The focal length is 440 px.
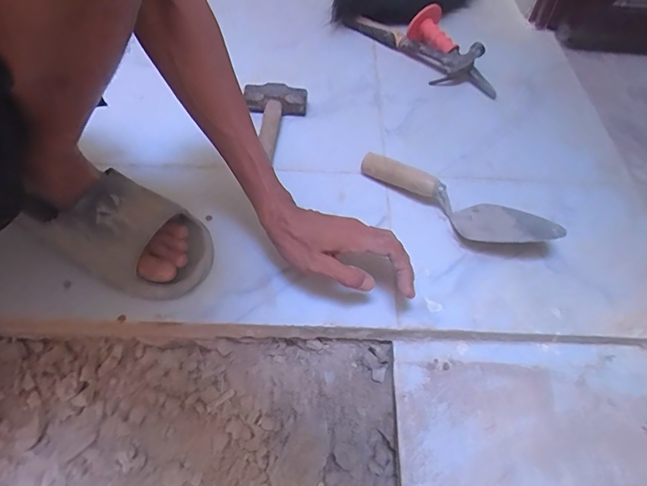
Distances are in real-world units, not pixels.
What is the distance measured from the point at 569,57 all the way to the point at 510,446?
751 mm

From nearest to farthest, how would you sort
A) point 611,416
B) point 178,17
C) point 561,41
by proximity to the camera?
point 178,17 < point 611,416 < point 561,41

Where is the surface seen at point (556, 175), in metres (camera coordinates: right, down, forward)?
(0.353, -0.101, 0.667)

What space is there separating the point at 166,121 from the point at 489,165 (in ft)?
1.754

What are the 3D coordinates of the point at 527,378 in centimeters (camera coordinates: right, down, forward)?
(23.3, 15.4, 50.4)

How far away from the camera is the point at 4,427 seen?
498 millimetres

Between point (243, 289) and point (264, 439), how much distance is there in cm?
17.3

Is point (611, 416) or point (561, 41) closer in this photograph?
point (611, 416)

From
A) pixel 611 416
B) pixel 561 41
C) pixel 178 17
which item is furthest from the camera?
pixel 561 41

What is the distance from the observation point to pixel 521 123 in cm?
72.3

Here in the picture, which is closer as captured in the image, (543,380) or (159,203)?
(543,380)

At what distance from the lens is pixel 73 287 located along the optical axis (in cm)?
53.9

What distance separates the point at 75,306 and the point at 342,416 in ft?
1.132

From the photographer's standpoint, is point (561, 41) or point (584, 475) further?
point (561, 41)

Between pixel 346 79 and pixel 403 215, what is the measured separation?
0.347 m

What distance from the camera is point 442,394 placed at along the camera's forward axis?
48.9 centimetres

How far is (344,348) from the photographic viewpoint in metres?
0.542

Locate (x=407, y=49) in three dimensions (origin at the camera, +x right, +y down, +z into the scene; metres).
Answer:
(0.161, -0.372, 0.847)

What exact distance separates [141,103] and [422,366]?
2.031ft

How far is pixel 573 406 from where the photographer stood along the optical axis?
489 millimetres

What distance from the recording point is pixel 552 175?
2.196 ft

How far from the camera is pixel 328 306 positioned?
0.524 meters

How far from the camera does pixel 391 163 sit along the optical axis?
618 mm
